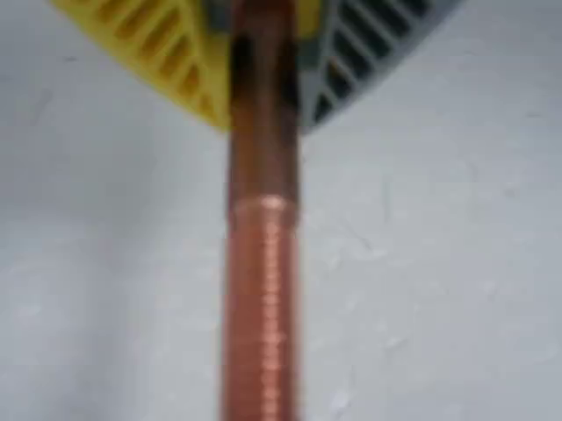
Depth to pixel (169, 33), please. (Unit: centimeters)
8.0 cm
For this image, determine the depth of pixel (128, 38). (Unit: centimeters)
7.6 cm
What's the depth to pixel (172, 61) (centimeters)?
8.6 cm
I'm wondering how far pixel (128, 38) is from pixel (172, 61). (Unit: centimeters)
1.2 cm
